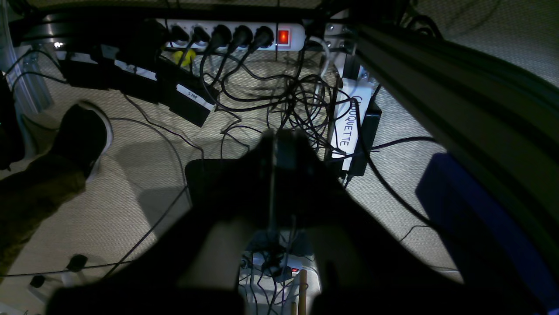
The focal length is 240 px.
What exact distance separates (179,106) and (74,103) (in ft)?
1.123

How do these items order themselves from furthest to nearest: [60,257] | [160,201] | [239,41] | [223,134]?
[60,257] → [160,201] → [223,134] → [239,41]

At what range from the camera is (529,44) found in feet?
1.945

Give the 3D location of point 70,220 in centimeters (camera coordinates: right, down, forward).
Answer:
(-87.0, 24.5, 95.8)

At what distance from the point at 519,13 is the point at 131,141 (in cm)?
110.3

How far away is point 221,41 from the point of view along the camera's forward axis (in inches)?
20.57

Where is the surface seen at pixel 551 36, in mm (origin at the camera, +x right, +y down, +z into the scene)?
(675, -312, 579)

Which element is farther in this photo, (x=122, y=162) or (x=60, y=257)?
(x=60, y=257)

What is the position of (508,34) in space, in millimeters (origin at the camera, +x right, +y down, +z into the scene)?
(567, -316, 586)

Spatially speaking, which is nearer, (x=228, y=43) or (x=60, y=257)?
(x=228, y=43)

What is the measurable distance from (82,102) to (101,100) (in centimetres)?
5.8

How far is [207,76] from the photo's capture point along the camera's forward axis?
61.5 cm

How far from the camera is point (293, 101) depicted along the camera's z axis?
24.94 inches

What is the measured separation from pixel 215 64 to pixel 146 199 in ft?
1.863

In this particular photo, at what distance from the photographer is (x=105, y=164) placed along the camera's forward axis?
2.593 feet

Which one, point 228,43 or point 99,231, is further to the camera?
point 99,231

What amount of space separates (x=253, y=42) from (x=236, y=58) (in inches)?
3.55

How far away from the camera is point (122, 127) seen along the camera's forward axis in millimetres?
714

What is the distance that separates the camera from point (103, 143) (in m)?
0.707

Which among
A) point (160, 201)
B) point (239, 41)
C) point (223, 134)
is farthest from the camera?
point (160, 201)

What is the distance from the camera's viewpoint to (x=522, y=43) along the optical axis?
1.950 feet

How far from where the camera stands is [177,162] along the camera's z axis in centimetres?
76.4

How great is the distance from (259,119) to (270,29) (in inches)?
9.40
